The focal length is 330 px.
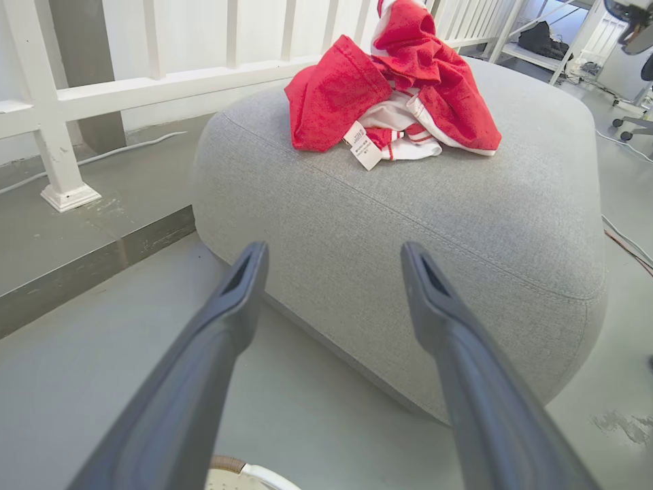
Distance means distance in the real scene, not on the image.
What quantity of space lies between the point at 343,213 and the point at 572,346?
259 mm

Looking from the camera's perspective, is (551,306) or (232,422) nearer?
(551,306)

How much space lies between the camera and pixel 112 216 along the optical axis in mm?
587

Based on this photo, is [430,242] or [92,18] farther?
[92,18]

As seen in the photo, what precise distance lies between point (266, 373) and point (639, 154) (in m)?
2.772

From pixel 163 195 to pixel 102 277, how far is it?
7.58 inches

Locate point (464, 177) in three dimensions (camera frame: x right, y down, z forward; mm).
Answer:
(157, -77, 374)

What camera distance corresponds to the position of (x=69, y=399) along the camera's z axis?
430mm

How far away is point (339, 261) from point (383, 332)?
3.88 inches

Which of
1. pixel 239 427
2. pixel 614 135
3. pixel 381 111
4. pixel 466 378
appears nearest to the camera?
pixel 466 378

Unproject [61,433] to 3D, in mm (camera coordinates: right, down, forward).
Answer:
(-330, 236, 401)

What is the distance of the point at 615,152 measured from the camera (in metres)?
2.000

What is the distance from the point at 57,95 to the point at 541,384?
0.764 m

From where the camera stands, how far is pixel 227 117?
433 mm

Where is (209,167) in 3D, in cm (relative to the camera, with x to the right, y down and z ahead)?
(-16.0, -10.6, 44.7)

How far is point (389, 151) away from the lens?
377 millimetres

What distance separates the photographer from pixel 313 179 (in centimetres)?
37.6

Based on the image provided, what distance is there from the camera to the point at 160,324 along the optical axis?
1.758ft

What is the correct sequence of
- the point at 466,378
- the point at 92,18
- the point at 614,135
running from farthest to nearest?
the point at 614,135 > the point at 92,18 > the point at 466,378

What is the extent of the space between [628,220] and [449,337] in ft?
5.388

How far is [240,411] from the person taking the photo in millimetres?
470

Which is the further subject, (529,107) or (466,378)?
(529,107)

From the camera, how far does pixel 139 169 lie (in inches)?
27.85
